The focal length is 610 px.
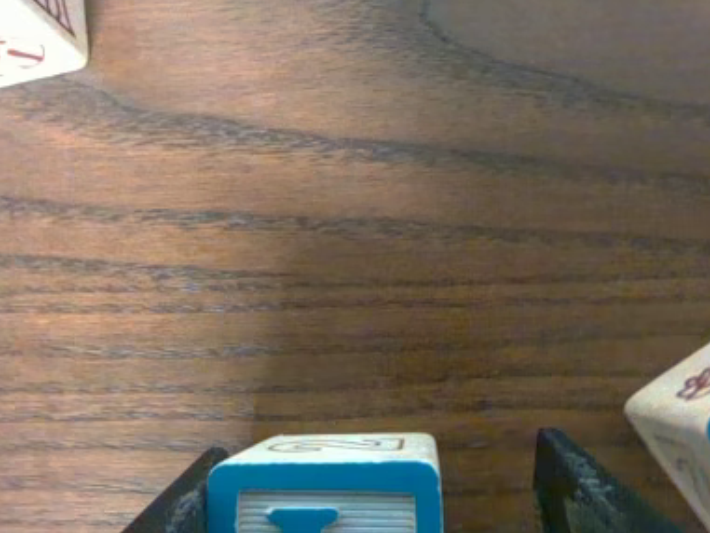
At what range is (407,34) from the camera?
0.389 feet

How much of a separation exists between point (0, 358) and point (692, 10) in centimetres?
14.8

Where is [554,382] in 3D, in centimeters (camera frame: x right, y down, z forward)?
(3.5, 2.0, 10.5)

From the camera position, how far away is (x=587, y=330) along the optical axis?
0.106 m

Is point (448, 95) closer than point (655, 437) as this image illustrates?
No

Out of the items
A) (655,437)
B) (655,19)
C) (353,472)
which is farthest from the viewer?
(655,19)

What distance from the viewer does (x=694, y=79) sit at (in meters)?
0.111

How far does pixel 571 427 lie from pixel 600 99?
0.198 ft

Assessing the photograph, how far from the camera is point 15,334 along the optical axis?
0.384 ft

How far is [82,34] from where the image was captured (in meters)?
0.124

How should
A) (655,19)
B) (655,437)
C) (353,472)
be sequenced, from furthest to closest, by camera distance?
(655,19), (655,437), (353,472)

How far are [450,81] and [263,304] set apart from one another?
0.182 feet

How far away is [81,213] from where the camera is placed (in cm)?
12.0

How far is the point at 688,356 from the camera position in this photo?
10.1cm

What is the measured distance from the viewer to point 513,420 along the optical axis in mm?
104

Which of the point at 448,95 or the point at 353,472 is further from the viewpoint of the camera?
the point at 448,95

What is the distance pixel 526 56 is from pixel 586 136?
1.9cm

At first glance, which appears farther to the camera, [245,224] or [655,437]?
[245,224]

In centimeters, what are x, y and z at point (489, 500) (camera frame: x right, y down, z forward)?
(2.3, 4.0, 10.3)

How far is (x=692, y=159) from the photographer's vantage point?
109mm

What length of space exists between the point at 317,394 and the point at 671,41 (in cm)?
9.3

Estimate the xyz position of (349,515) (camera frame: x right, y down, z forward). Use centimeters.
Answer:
(-0.1, 3.0, 7.2)
